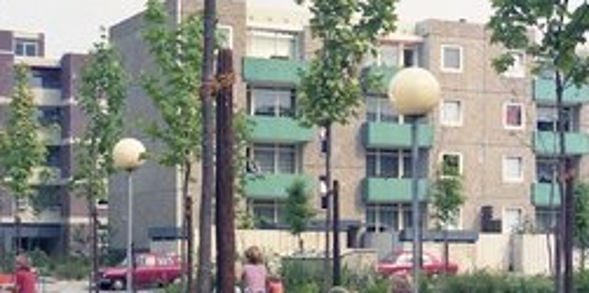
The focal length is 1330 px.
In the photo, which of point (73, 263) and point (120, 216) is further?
point (120, 216)

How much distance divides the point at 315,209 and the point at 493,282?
31579 millimetres

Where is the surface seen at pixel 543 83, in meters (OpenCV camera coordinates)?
(13.75, -3.56, 73.24)

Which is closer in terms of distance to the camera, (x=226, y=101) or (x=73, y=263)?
(x=226, y=101)

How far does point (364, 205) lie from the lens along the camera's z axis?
6922cm

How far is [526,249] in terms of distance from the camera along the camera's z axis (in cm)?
6570

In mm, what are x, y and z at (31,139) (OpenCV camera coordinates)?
(-11894, -270, 62906)

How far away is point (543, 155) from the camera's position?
72.4m

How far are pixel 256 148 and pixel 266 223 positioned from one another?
4.08 m

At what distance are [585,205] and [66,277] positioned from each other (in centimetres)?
2557

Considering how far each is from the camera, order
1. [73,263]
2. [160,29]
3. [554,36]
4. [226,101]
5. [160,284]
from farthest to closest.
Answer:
[73,263], [160,284], [160,29], [554,36], [226,101]

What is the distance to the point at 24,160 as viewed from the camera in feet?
205

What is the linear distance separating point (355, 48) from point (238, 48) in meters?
44.7

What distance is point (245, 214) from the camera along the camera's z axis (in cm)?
5908

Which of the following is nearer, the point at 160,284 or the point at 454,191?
the point at 160,284

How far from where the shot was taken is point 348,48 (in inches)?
928

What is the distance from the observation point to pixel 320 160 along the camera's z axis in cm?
6927

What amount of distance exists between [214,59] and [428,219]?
61.5 m

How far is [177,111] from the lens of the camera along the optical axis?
34.2 metres

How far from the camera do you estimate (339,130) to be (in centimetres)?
6944

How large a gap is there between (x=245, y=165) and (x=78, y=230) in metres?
27.8

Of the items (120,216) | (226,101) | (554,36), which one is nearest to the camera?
(226,101)

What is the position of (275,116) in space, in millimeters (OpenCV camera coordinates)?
(-915, -1527, 67994)
